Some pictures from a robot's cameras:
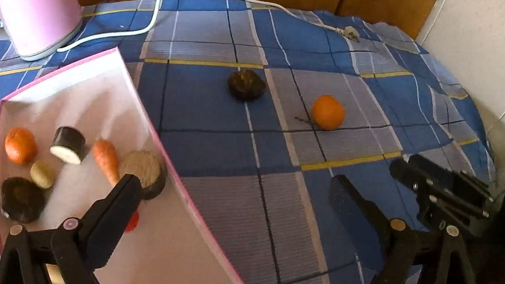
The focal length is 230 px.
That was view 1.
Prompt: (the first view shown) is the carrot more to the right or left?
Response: Left.

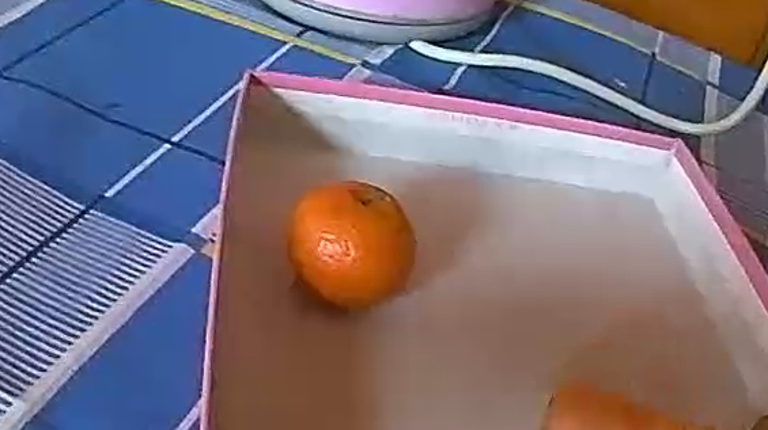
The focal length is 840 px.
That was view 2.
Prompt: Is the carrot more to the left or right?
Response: Right.

